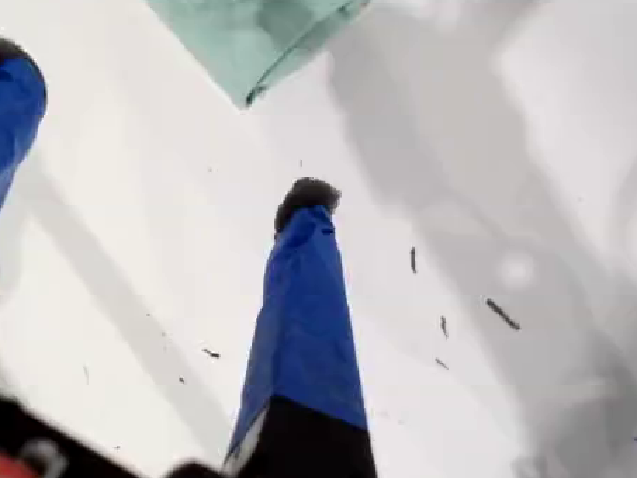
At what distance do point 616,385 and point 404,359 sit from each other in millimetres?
85

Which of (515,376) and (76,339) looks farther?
(76,339)

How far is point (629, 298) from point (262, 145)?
163mm

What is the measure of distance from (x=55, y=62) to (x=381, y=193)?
0.650 feet

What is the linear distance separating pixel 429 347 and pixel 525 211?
7.3 centimetres

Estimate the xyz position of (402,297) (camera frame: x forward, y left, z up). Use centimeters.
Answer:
(30.1, -3.7, -2.5)

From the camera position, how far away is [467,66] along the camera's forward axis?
263 millimetres

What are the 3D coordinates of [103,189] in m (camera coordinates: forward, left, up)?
(0.374, 0.118, 0.027)

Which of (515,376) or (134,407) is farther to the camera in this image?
(134,407)

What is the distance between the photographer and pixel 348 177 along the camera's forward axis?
11.78 inches

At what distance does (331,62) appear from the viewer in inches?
11.37

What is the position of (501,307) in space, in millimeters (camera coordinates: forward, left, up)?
(280, -73, -27)

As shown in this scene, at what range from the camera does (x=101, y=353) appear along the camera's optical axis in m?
0.414

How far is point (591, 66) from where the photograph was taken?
241 millimetres

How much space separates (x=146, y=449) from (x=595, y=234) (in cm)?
29.1

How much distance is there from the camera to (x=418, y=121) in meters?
0.277

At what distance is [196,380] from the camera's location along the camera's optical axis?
1.242ft

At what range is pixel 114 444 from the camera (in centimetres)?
43.0

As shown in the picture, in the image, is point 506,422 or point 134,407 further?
point 134,407

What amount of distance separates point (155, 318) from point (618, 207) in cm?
24.3

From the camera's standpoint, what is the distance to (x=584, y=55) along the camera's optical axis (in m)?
0.241
